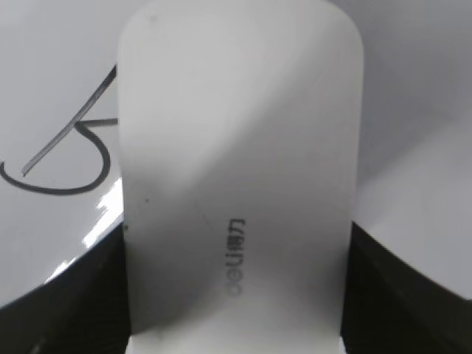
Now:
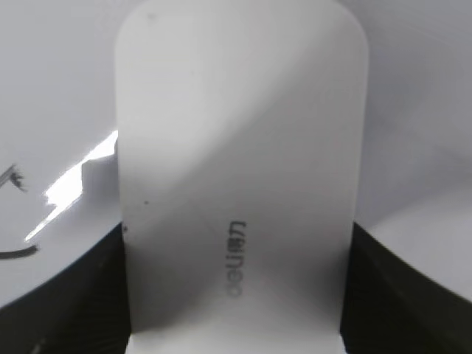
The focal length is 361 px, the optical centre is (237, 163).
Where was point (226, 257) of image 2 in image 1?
moved
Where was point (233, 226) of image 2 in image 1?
moved
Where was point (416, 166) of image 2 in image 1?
[425, 115]
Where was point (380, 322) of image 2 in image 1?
on the gripper
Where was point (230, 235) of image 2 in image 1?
moved
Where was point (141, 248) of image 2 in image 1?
moved
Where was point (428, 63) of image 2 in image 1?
[425, 23]
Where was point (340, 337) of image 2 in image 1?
moved
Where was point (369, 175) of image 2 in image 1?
[383, 126]
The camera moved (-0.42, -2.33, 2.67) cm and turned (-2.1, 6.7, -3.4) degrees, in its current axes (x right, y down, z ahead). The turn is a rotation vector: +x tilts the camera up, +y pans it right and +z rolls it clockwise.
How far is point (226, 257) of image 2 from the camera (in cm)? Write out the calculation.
Same point in image 1: it moved, so can't triangulate
Estimated depth ≈ 9.4 cm
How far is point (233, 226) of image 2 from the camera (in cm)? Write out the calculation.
Same point in image 1: it moved, so can't triangulate
Estimated depth ≈ 9.2 cm
